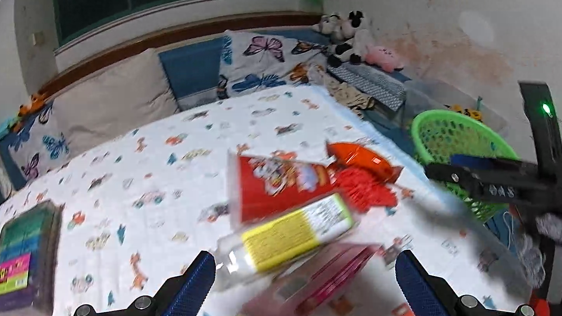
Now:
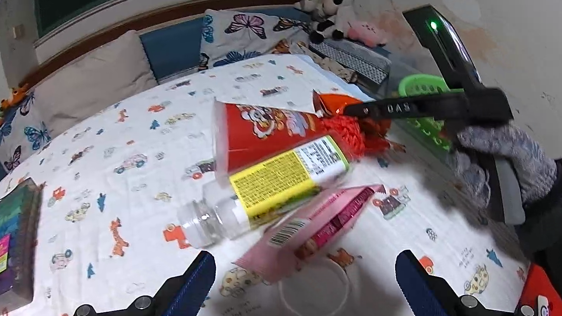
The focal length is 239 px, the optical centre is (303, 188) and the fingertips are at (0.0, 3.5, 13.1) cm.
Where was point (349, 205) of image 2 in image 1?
[349, 265]
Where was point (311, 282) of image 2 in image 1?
out of view
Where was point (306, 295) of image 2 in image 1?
out of view
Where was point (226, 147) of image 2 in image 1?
[239, 200]
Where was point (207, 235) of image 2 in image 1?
[221, 281]
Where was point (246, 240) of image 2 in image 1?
[256, 285]
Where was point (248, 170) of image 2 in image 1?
[259, 228]
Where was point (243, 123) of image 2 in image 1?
[256, 180]
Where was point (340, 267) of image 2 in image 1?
out of view
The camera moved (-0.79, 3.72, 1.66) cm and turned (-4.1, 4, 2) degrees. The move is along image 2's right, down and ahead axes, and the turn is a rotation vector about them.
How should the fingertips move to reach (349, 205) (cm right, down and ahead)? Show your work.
In image 1: (349, 265)
Lens distortion: too large to triangulate
Depth by eye ≈ 18.7 cm
Right of the camera = (x - centre x) × depth / focal length = (349 - 303) × 18.7 / 239 = 3.6 cm
Down from the camera = (y - centre y) × depth / focal length = (205 - 188) × 18.7 / 239 = 1.3 cm
Offset = (right, down, depth) - fingertips = (3.6, 1.3, 18.7) - (0.0, 3.5, 13.1) = (3.6, -2.2, 5.6) cm
Would closing now pinch that exact spot? no
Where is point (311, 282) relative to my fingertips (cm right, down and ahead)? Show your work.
In image 1: out of view, so can't triangulate
Depth by eye ≈ 19.3 cm
Right of the camera ≈ 0.6 cm
Down from the camera ≈ 8.1 cm
Offset = (right, down, depth) - fingertips = (0.6, 8.1, 19.3) - (0.0, 3.5, 13.1) = (0.6, 4.6, 6.2) cm
Would closing now pinch that exact spot? no
